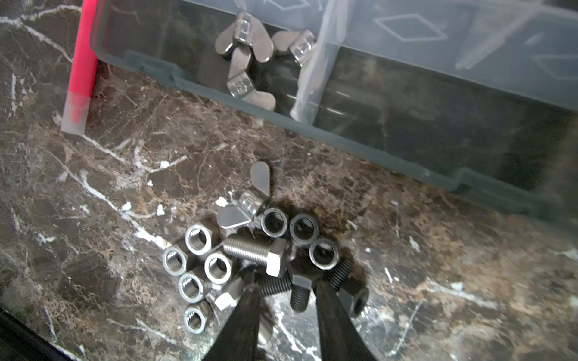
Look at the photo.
(1) In the direction the gripper is pointing, would moving 0.04 m take the fingertips beyond the hex nut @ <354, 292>?
Solution: Yes.
(2) Would a rightward motion of the gripper carry it away from the hex nut?
Solution: No.
(3) i want the black screw @ <299, 294> where the hex nut @ <354, 292> is. how far left/right, up/down and forward/back in camera terms? [m] Count right and up and forward as positive.
Solution: [+0.034, +0.007, -0.012]
